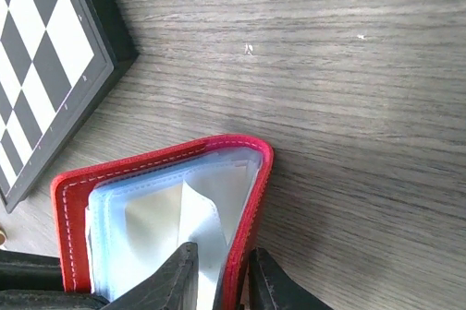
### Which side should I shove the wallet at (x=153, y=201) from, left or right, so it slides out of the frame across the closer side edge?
Right

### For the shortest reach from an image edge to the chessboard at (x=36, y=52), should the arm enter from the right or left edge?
Left

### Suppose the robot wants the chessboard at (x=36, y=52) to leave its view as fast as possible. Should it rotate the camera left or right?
Right

